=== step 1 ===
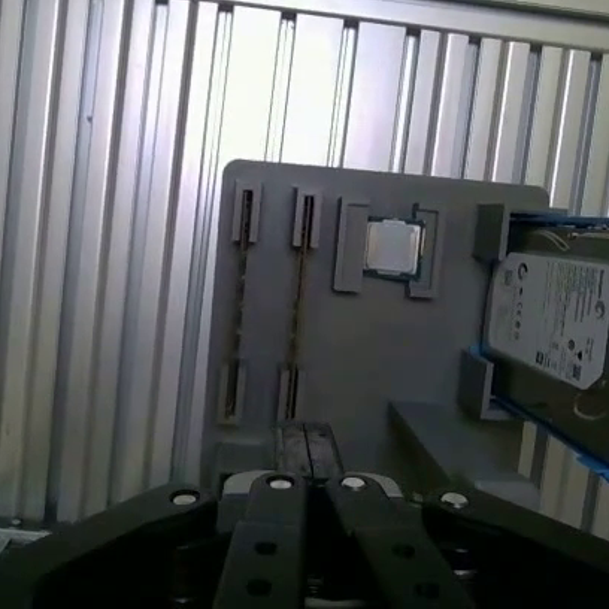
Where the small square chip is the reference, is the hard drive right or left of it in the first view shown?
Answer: right
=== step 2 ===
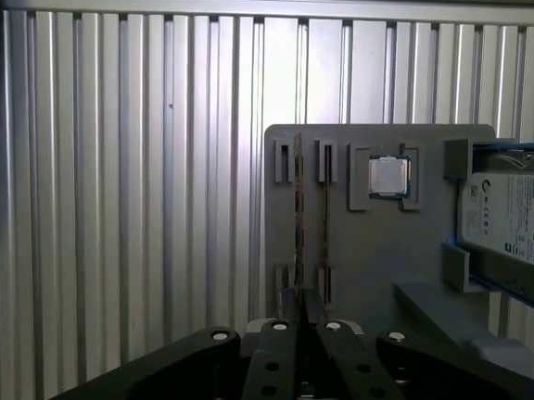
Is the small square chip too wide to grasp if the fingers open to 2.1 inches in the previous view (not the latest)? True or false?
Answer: false
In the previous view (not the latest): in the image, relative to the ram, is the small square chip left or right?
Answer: right
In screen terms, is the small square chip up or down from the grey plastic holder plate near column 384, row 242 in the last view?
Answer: up
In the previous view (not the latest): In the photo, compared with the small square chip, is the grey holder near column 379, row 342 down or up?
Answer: down
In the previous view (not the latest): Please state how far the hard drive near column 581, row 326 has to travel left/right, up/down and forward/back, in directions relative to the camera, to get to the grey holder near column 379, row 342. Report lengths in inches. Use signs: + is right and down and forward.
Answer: [-2.9, +0.9, +3.9]
